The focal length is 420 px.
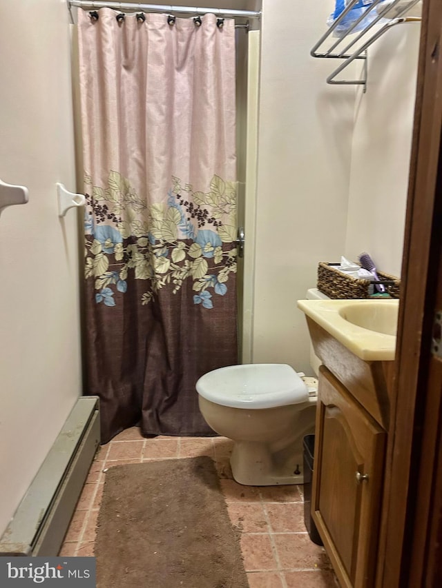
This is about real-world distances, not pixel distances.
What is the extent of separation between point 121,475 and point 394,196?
5.06 ft

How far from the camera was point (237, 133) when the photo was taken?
212cm

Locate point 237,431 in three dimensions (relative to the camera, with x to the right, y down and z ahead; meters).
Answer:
(0.06, 0.52, 1.58)

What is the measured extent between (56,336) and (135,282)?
1.75ft

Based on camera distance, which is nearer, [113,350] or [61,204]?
[61,204]

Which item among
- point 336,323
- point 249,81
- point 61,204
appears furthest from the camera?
point 249,81

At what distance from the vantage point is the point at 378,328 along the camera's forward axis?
1234 mm

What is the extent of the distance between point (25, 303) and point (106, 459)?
0.94 m

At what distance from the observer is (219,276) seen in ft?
6.54

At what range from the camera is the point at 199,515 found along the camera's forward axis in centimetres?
152

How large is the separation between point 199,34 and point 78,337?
144 centimetres

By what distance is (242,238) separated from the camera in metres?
2.01

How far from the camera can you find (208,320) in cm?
200

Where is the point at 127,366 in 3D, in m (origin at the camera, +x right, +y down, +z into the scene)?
(-0.46, 0.35, 2.05)

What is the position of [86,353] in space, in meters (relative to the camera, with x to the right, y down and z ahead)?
(-0.63, 0.28, 1.97)

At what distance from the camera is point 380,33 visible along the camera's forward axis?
4.70 feet

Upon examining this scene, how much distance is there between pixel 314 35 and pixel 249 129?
1.55 feet

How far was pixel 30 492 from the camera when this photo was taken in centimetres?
123

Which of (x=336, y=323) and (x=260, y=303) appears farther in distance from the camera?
(x=260, y=303)

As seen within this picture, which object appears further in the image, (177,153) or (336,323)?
(177,153)

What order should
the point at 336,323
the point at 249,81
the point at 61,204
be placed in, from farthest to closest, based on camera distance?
1. the point at 249,81
2. the point at 61,204
3. the point at 336,323

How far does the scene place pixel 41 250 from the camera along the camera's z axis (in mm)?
1387

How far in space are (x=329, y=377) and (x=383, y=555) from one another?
17.5 inches
